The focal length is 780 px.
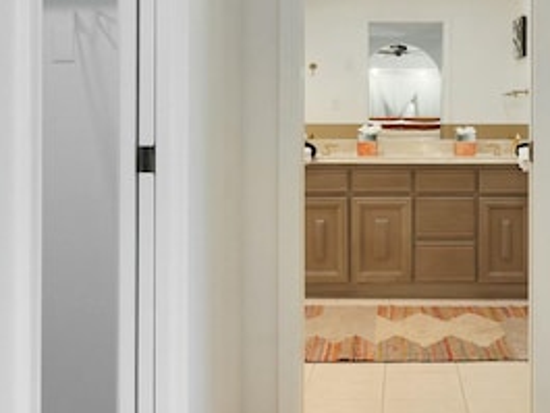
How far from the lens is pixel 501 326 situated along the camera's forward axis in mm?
4413

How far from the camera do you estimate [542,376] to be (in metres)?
2.71

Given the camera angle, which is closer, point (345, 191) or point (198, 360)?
point (198, 360)

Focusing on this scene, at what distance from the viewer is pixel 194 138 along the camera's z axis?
202 cm

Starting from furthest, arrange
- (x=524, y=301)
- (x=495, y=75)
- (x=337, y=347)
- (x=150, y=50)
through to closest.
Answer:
1. (x=495, y=75)
2. (x=524, y=301)
3. (x=337, y=347)
4. (x=150, y=50)

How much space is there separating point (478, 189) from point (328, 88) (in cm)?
167

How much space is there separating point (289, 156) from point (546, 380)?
1214 mm

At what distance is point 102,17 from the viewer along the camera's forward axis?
2.83m

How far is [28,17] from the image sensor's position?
3.35 ft

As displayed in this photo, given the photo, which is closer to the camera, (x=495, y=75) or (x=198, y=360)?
(x=198, y=360)

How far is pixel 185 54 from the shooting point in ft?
6.29

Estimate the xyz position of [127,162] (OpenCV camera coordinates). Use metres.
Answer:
(-0.33, -0.11, 1.89)

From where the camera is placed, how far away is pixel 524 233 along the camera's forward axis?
16.1ft

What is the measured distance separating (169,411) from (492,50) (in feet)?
15.3

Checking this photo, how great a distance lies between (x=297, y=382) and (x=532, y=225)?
3.32ft

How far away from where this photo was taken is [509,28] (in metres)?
5.83

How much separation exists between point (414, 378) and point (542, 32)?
68.9 inches

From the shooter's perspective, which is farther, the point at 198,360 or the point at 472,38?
the point at 472,38

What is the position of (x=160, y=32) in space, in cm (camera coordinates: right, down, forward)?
(-26, -41, 187)

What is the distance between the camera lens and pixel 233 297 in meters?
2.64

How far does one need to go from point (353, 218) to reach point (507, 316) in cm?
116

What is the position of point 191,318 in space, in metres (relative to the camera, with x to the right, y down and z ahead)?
(-0.20, 0.28, 2.06)

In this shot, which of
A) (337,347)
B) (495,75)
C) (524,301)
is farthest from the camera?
(495,75)
